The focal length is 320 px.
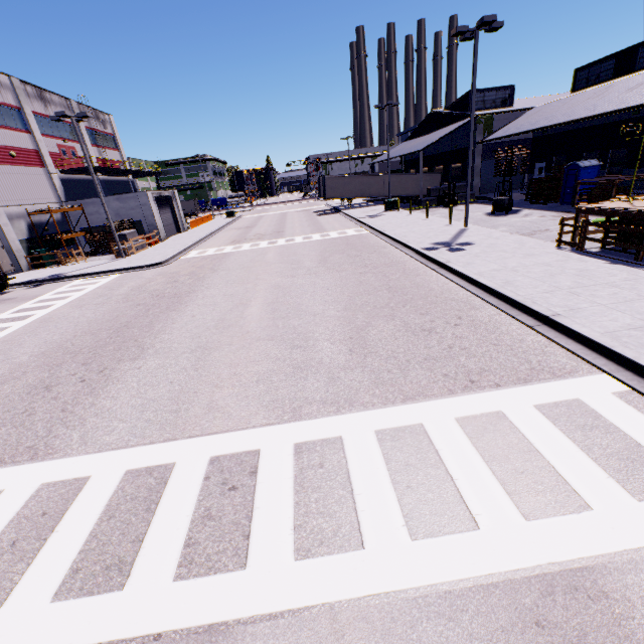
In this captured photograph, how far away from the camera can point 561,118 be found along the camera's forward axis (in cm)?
2373

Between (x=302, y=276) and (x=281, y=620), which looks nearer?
(x=281, y=620)

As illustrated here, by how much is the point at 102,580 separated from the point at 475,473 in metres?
4.91

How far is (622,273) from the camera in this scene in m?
10.0

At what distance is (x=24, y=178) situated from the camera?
2717cm

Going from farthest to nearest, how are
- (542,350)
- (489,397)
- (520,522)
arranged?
1. (542,350)
2. (489,397)
3. (520,522)

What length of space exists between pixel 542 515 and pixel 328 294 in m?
9.49

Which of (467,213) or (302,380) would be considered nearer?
(302,380)

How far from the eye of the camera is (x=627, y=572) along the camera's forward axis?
3.28 metres

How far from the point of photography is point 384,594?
3.36m

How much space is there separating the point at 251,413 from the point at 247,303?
6.90 meters

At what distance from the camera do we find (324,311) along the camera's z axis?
1083 cm

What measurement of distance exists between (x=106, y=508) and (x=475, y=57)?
23166mm

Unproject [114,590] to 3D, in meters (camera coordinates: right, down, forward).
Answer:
(-2.39, 3.09, 3.71)

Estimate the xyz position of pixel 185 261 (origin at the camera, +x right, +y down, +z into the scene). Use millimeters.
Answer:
(-9673, -4319, 22844)

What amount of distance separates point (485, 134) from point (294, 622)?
135 ft

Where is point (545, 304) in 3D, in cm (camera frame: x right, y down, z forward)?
(600, -47, 863)

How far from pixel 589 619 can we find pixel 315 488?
10.1 ft

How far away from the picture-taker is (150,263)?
73.1 feet

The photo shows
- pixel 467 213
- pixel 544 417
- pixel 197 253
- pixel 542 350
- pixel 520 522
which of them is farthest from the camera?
pixel 197 253

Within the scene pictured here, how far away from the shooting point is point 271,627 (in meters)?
3.22

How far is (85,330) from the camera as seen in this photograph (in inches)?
472

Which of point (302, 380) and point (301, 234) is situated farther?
point (301, 234)
